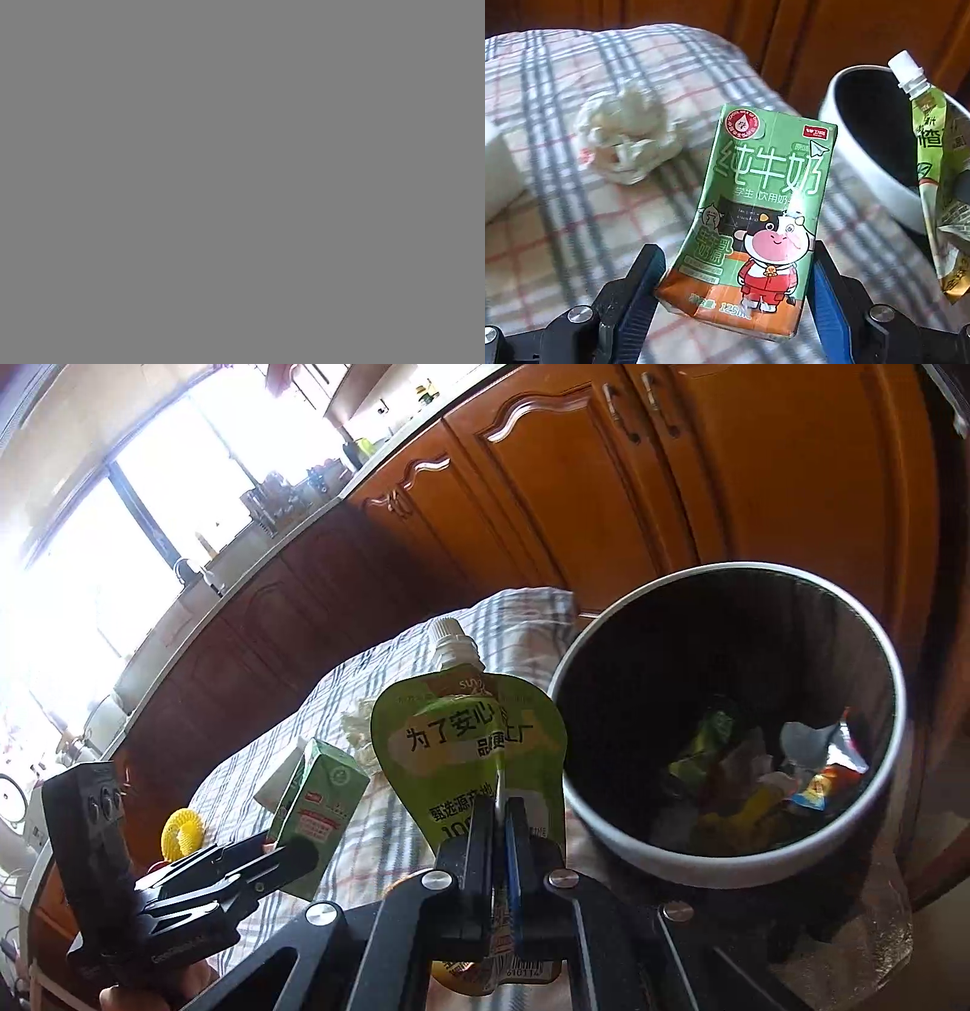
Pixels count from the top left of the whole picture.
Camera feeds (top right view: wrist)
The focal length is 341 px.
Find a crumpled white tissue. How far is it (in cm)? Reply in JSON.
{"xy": [628, 136], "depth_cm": 19.6}
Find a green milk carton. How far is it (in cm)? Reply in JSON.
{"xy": [763, 210], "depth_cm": 11.5}
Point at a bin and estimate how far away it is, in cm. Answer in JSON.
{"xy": [863, 155], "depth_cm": 23.2}
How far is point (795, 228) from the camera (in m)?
0.11
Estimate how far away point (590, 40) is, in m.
0.31
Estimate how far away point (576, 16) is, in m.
0.84
